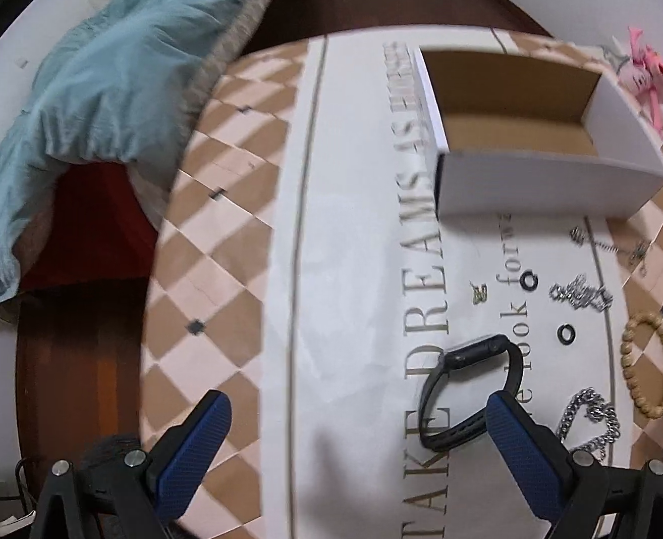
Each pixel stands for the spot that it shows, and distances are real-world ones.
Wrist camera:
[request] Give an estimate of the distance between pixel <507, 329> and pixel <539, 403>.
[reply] Straight line: 5.4 cm.
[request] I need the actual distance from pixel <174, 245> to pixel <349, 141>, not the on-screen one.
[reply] I'd say 18.1 cm.
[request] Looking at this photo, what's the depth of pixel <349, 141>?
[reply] Approximately 25.3 cm.
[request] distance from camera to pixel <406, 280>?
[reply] Maybe 19.8 cm.
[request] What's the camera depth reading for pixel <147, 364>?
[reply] Somewhere near 22.5 cm.
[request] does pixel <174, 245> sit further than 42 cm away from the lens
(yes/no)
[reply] No.
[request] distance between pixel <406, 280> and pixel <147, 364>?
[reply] Around 22.3 cm.
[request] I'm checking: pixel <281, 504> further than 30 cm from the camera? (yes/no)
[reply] No.
